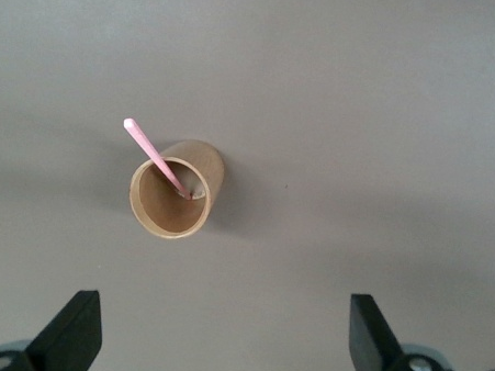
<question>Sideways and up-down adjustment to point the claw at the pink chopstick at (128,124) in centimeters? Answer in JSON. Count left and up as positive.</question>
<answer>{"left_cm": 8.2, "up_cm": 6.0}</answer>
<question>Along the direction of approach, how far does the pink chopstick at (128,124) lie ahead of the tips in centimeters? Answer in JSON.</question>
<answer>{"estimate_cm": 15.8}</answer>
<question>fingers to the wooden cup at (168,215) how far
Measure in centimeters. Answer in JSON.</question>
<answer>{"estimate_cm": 31.1}</answer>
